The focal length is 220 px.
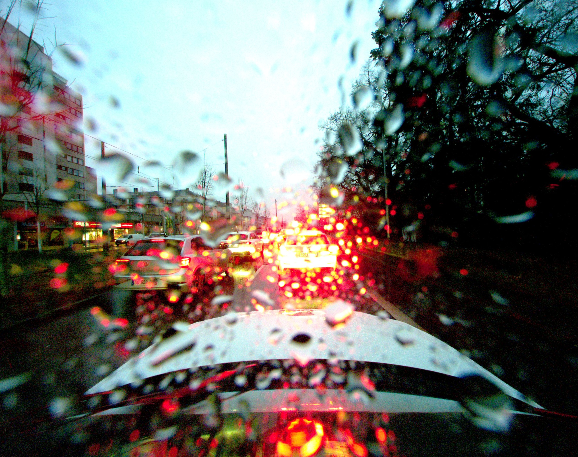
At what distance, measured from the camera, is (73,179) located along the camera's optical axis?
48.8 m

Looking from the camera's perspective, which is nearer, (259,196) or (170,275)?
(170,275)

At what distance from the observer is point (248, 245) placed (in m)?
10.7

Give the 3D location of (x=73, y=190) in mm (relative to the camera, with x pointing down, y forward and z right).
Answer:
(-8168, 48511, -49199)

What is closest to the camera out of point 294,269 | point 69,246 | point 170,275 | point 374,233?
point 170,275

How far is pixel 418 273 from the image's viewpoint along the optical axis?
27.0 ft

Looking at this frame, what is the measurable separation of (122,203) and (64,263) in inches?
974

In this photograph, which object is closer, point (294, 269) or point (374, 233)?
point (294, 269)

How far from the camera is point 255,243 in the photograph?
11.5 metres

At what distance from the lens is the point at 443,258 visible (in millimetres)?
6715

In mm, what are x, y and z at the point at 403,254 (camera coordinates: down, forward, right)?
(1165, 9195, 4679)

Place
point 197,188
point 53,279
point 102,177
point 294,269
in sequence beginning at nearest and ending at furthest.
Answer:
point 294,269, point 53,279, point 197,188, point 102,177

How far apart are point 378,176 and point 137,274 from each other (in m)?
14.1

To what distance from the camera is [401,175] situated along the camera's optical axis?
12.5 meters

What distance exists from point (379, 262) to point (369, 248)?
158 inches

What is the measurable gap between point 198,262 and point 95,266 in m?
7.74

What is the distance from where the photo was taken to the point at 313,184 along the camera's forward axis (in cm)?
3050

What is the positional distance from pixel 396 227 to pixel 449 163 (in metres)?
7.16

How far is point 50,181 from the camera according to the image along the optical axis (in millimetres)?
41821

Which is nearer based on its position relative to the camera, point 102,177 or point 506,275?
point 506,275

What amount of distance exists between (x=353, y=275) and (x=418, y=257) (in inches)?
144

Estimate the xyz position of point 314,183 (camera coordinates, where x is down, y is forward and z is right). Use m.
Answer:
(-7.07, 35.48, 3.55)

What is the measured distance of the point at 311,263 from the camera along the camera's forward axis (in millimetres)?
6186
